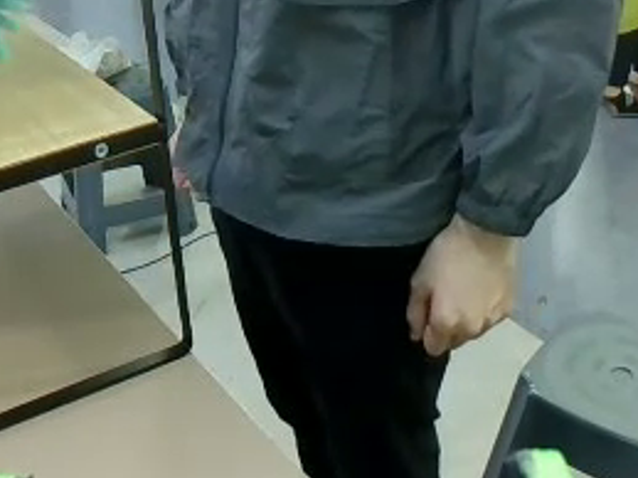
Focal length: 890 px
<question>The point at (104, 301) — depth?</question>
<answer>Somewhere near 0.6 meters.</answer>
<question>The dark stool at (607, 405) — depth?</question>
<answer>Somewhere near 1.2 meters.</answer>
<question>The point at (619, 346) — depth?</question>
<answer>Somewhere near 1.3 meters.</answer>
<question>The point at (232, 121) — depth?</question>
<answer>Somewhere near 0.7 meters.</answer>
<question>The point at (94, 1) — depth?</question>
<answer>Somewhere near 2.7 meters.</answer>
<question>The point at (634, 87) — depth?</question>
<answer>Somewhere near 3.0 meters.</answer>
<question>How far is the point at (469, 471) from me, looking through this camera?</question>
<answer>1.5 meters or so.</answer>
